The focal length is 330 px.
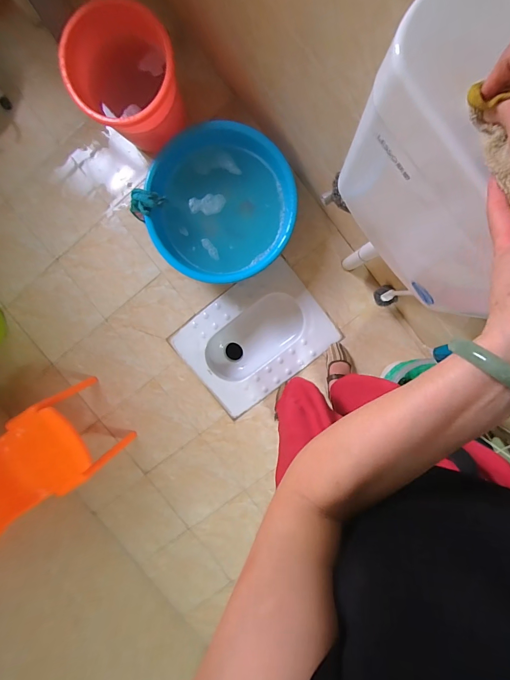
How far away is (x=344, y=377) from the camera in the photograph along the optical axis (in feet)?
3.88

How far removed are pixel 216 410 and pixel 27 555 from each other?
0.75 meters

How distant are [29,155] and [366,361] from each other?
1469 millimetres

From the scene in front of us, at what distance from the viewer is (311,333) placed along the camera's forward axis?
1278mm

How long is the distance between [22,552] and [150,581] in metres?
0.55

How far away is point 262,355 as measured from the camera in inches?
54.71

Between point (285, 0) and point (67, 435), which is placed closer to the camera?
point (285, 0)

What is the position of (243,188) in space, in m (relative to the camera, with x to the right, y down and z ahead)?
(-0.039, -0.530, 1.161)

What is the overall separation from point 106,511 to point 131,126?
137.0 cm

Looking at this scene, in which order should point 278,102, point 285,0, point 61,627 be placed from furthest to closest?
point 61,627 > point 278,102 > point 285,0

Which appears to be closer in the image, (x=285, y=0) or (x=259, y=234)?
(x=285, y=0)

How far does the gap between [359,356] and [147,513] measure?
1099 mm

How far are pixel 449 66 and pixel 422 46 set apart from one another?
0.03 m

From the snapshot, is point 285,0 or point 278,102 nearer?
point 285,0

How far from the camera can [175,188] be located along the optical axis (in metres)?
1.10

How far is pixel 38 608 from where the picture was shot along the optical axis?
3.476 feet

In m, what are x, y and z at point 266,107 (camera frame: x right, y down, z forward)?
(0.036, -0.725, 1.033)

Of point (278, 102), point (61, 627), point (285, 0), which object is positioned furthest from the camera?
point (61, 627)

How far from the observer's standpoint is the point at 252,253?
1166 millimetres

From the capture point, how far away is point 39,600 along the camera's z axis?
1069 millimetres

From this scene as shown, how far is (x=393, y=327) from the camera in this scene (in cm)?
122.0

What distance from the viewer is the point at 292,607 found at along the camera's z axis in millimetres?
192

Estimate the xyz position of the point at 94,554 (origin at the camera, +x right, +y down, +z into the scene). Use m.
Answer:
(-0.604, 0.804, 1.246)
